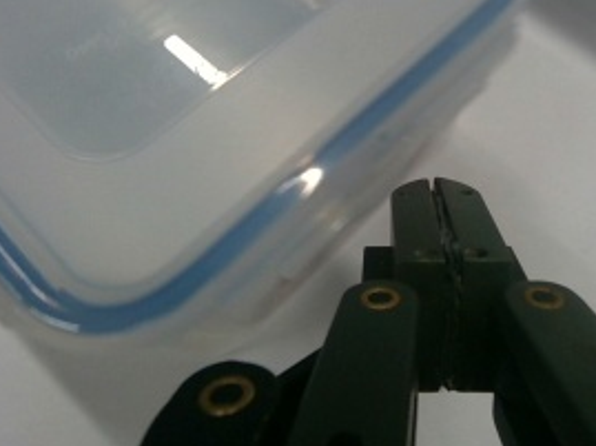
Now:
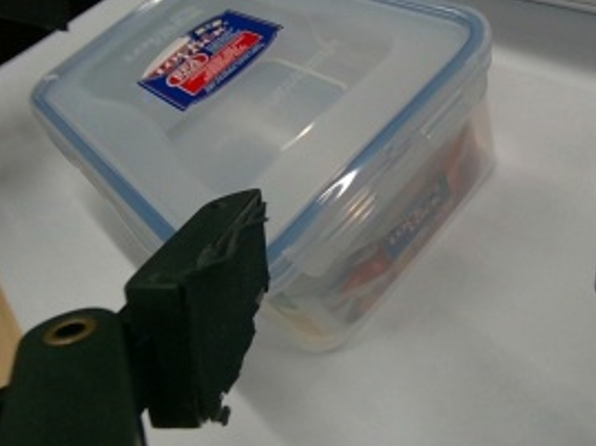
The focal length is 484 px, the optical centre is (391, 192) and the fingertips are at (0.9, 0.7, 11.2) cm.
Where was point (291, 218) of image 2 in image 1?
[217, 227]
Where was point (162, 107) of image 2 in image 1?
out of view
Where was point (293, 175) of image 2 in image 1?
[220, 146]
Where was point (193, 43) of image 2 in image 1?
out of view
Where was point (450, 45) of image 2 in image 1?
out of view
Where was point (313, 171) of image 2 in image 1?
[255, 147]
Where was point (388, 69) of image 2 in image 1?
out of view
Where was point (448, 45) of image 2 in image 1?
out of view
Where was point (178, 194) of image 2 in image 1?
out of view
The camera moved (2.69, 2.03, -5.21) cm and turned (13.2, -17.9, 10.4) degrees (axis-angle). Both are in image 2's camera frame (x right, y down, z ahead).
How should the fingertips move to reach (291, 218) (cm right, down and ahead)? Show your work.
Match in image 1: (217, 227)
Lens distortion: small
Without the rotation = (217, 227) rotated by (-13.2, 17.9, -10.4) degrees = (390, 355)
Parallax in y = 355 - 218 = 137 px
Pixels from centre = 355 - 192 = 163 px
Depth = (focal length × move down - pixels from centre × move ahead) / parallax = (484 × 2.03 - 163 × (-5.21)) / 137 = (982.52 - (-849.23)) / 137 = 1831.75 / 137 = 13.4 cm
Right of the camera = (x - centre x) × depth / focal length = (291 - 391) × 13.4 / 484 = -2.8 cm
Down from the camera = (y - centre y) × depth / focal length = (218 - 192) × 13.4 / 484 = 0.7 cm
Offset = (right, down, depth) - fingertips = (-2.8, 0.7, 13.4) - (0.9, 0.7, 11.2) = (-3.7, 0.0, 2.2) cm
Would closing now pinch that exact spot? no
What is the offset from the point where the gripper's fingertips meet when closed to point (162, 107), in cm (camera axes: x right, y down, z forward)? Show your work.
Match in image 1: out of view, so can't triangulate
Depth by eye ≈ 18.0 cm
Right of the camera = (x - centre x) × depth / focal length = (162 - 391) × 18.0 / 484 = -8.5 cm
Down from the camera = (y - centre y) × depth / focal length = (107 - 192) × 18.0 / 484 = -3.2 cm
Offset = (right, down, depth) - fingertips = (-8.5, -3.2, 18.0) - (0.9, 0.7, 11.2) = (-9.4, -3.9, 6.8) cm
Would closing now pinch that exact spot? no
